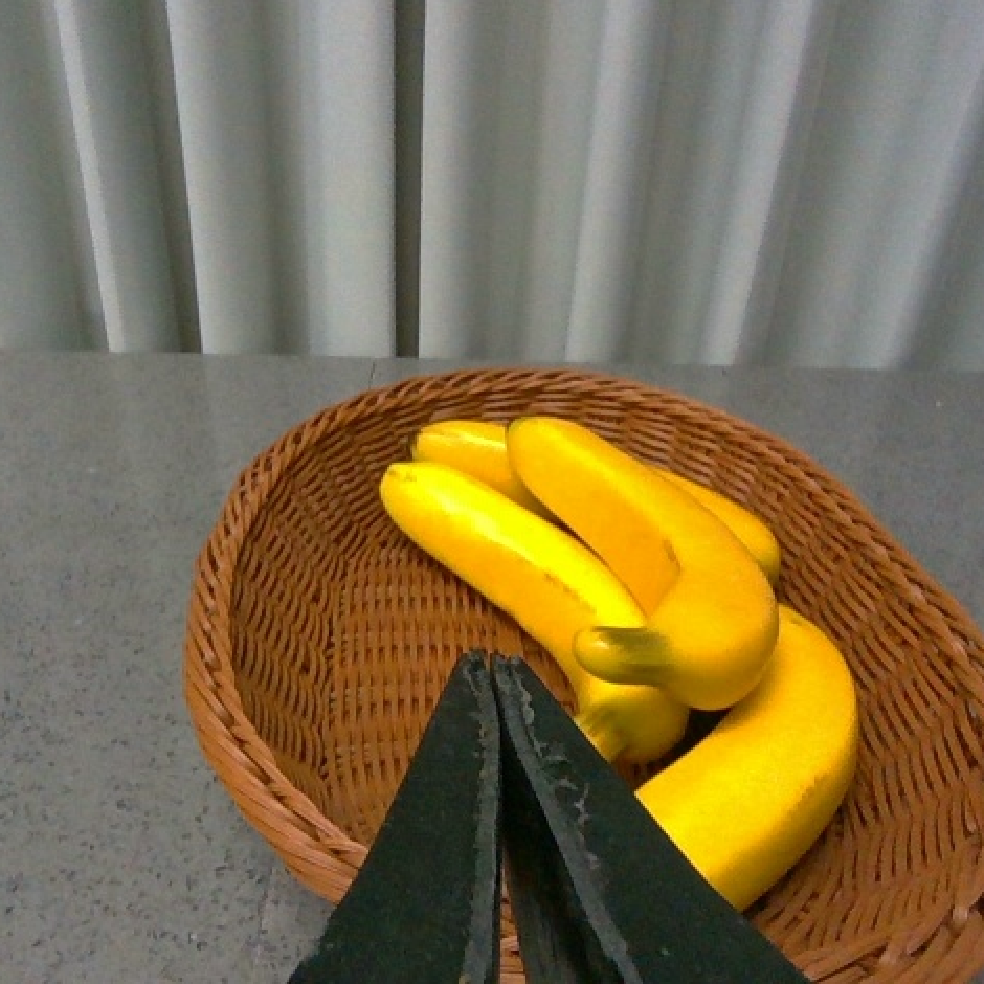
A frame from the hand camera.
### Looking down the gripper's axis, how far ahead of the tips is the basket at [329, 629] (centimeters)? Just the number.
20.3

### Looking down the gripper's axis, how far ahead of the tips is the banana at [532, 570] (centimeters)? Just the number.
20.2

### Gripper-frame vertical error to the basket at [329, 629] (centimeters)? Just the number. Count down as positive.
16.0

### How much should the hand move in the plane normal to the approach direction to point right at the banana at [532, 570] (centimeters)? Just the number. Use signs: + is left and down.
[-4.8, 12.8]

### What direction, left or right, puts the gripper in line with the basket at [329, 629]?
left

